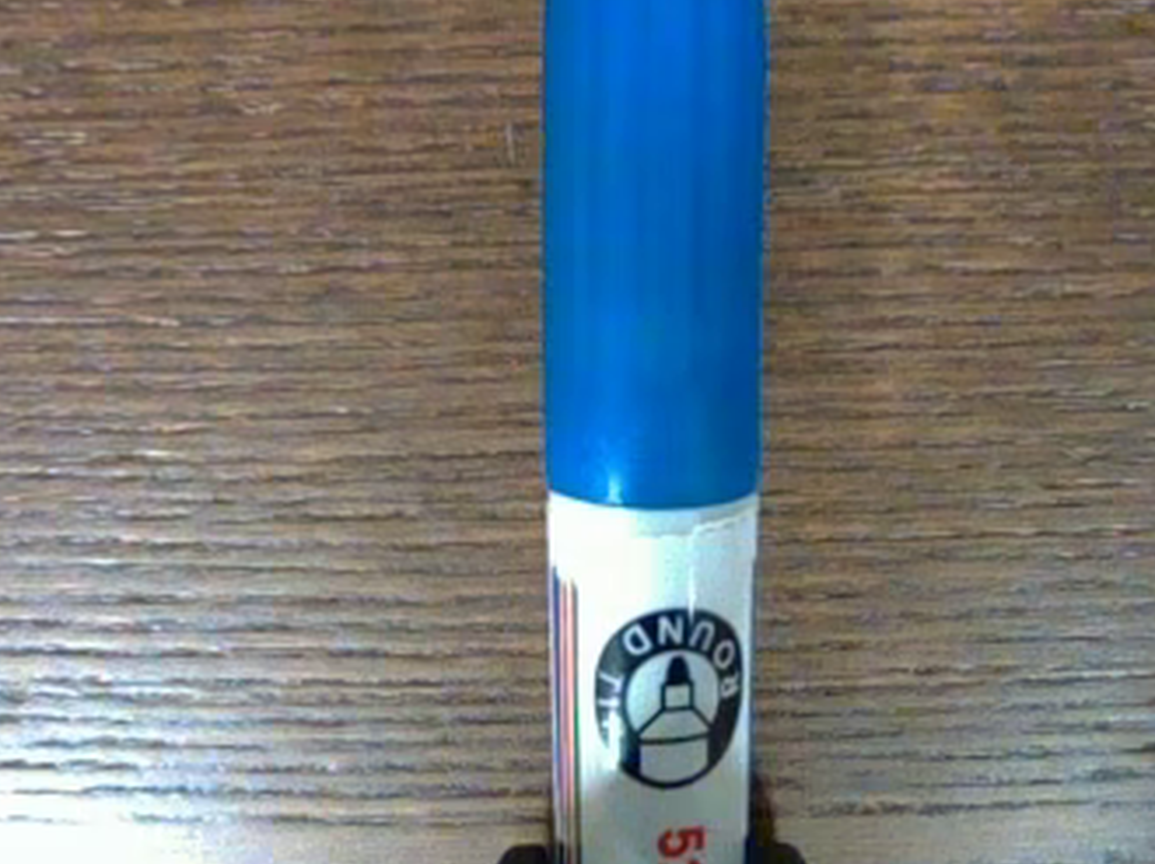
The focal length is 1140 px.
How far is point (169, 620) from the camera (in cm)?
9.6
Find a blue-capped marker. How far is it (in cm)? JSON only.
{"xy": [652, 117], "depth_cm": 6.9}
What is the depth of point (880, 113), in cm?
8.3
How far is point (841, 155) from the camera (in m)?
0.084
